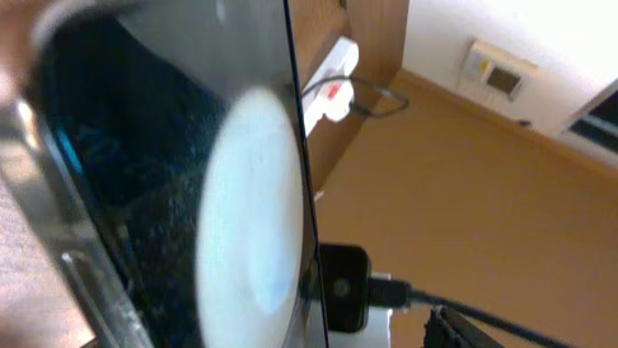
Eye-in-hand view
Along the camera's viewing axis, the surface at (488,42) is 75.7 centimeters out.
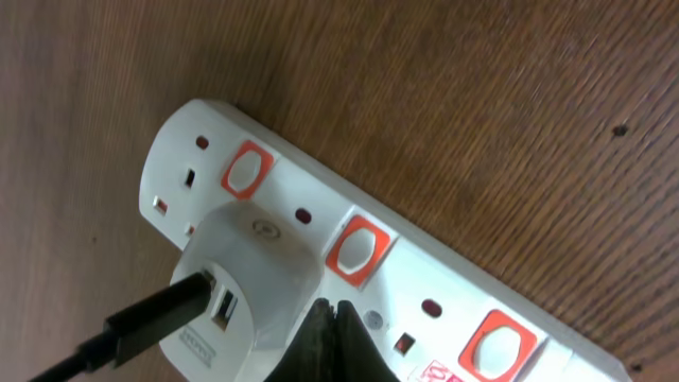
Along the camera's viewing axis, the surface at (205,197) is 14.9 centimeters out.
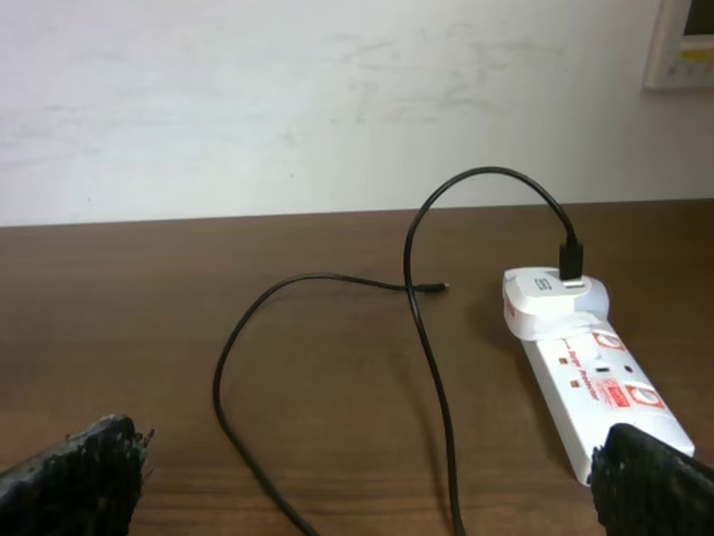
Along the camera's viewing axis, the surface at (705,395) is 32.3 centimeters out.
